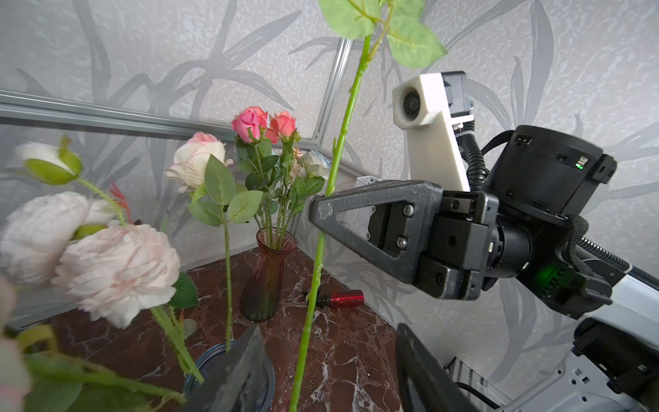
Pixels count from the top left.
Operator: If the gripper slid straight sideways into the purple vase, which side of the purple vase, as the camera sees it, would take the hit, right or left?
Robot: right
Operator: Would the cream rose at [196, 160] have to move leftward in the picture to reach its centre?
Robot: no
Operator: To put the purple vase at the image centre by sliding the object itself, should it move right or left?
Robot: right
